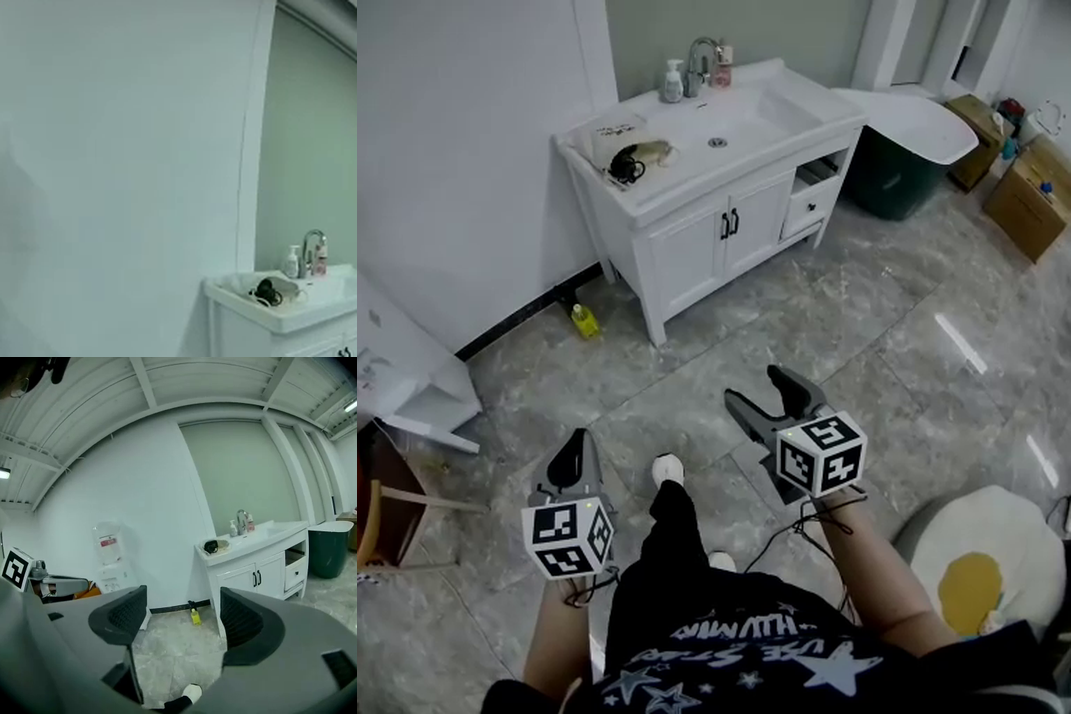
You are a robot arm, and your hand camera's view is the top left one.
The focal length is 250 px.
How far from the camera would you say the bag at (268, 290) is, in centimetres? approx. 71.1 centimetres
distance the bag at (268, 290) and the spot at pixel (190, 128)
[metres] approx. 0.731 metres
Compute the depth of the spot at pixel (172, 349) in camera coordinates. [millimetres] approx. 941 millimetres
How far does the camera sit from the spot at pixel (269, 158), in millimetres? approx. 1340 millimetres
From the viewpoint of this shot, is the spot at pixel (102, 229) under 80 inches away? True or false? true
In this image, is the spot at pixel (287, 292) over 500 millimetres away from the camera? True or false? true
